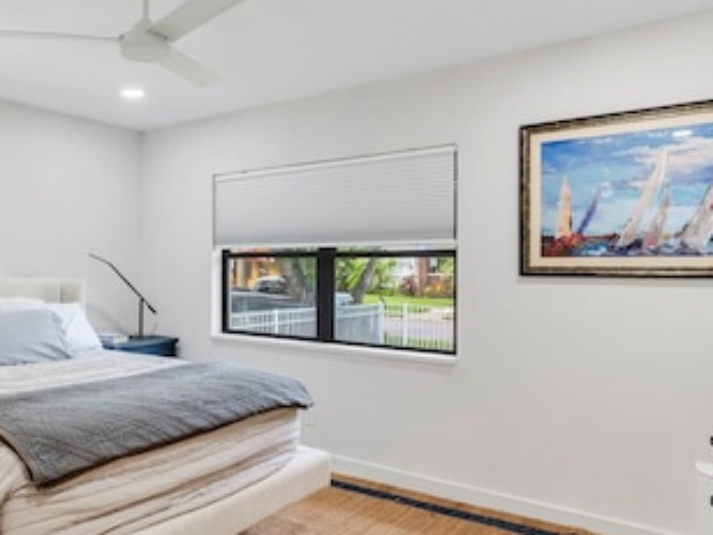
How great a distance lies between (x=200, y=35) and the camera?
120 inches

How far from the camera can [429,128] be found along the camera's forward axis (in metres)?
3.80

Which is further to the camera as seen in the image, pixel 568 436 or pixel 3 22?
pixel 568 436

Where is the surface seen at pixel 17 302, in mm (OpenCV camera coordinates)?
(-2043, 208, 3431)

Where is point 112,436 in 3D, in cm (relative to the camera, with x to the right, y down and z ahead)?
(-81, 56, 193)

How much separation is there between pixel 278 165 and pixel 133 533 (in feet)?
9.27

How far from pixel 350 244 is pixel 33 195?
221 cm

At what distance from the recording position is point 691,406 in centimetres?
320

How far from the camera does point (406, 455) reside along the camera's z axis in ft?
12.5

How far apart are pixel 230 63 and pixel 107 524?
2516 mm

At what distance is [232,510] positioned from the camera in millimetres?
2375

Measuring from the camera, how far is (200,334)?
4.60 m

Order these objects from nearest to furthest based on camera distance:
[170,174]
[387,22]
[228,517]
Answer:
[228,517] < [387,22] < [170,174]

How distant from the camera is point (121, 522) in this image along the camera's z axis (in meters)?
1.95

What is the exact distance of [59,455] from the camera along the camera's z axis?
5.66 feet

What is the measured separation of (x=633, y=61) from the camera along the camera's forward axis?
3320 millimetres

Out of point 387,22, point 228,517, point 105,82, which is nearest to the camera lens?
point 228,517

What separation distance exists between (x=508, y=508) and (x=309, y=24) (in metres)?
2.67

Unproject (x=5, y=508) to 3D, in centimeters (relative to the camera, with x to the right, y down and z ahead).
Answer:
(-103, 71, 165)

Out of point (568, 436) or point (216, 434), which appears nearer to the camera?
point (216, 434)

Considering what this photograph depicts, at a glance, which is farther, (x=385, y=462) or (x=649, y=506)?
(x=385, y=462)

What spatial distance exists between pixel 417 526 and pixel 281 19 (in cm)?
255

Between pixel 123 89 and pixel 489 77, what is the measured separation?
7.04 feet
